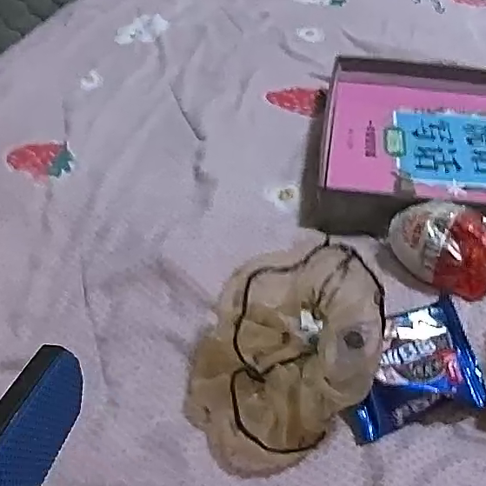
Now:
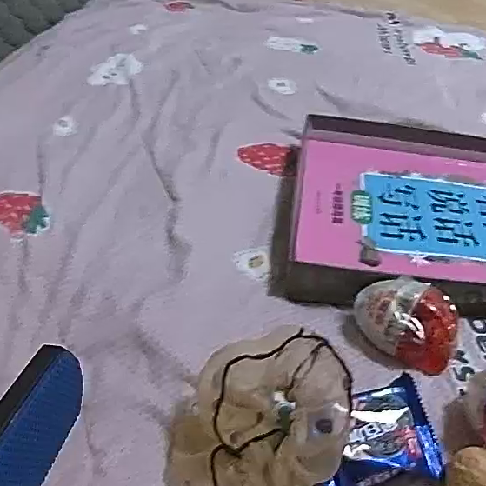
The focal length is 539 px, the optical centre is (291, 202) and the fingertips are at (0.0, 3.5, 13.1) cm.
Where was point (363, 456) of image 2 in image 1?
[399, 380]
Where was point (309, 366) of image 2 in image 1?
[338, 280]
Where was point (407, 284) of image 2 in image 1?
[442, 205]
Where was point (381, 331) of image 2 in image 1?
[416, 255]
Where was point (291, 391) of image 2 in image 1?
[319, 307]
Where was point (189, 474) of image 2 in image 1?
[208, 400]
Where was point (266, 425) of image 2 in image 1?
[294, 349]
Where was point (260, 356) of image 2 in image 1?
[284, 268]
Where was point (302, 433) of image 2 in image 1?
[331, 352]
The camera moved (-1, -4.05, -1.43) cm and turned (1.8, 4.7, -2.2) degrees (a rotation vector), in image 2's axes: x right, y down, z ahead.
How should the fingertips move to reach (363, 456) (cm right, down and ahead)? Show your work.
Same point in image 1: (399, 380)
Lens distortion: too large to triangulate
Depth ≈ 26.8 cm
Right of the camera ≈ 3.9 cm
Down from the camera ≈ 13.8 cm
Offset = (right, down, depth) − fingertips = (3.9, 13.8, 26.8) − (0.0, 3.5, 13.1) = (3.9, 10.3, 13.7) cm
Between the fingers? no
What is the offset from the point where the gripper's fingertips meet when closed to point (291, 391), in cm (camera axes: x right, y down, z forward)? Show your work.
Same point in image 1: (319, 307)
Lens distortion: too large to triangulate
Depth ≈ 27.3 cm
Right of the camera ≈ 0.0 cm
Down from the camera ≈ 10.0 cm
Offset = (right, down, depth) − fingertips = (0.0, 10.0, 27.3) − (0.0, 3.5, 13.1) = (0.0, 6.5, 14.2) cm
Between the fingers? no
